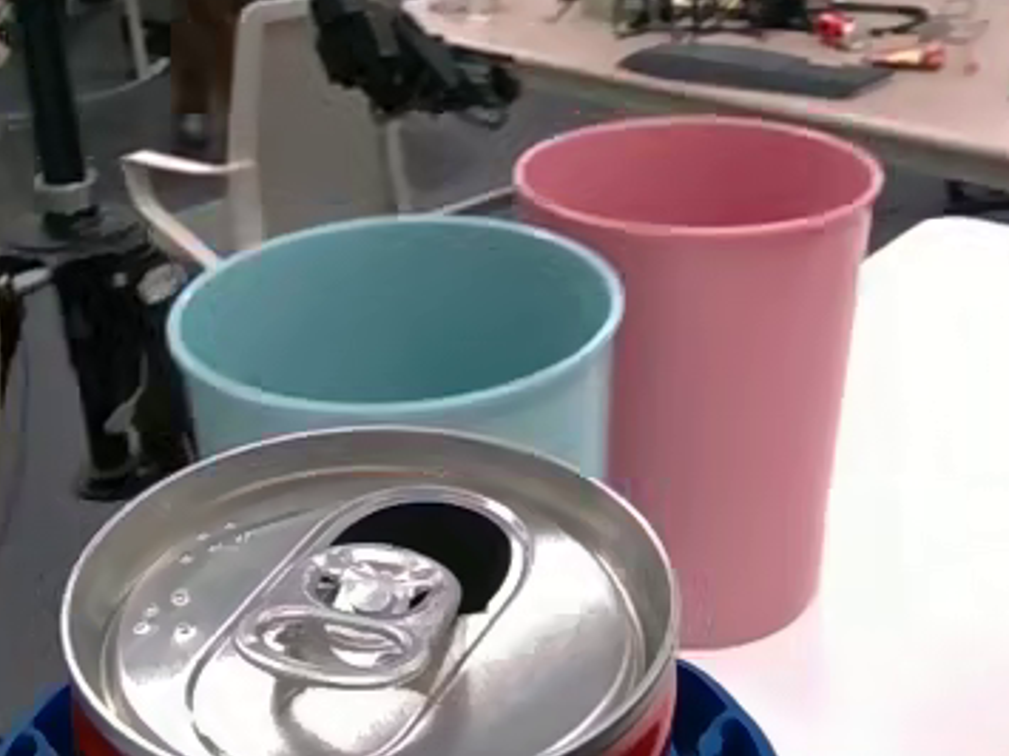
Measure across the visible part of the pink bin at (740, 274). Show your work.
Real span ≈ 23.1 cm
Opposite edges: (676, 120), (820, 551)
Apparent span = √((820 - 676)² + (551 - 120)²) = 454 px
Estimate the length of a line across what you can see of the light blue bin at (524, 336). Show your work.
Real span ≈ 15.4 cm
Opposite edges: (169, 325), (608, 351)
Apparent span = √((608 - 169)² + (351 - 325)²) = 440 px
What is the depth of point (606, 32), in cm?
224.8
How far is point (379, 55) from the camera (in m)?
0.710
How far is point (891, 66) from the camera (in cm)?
185.9
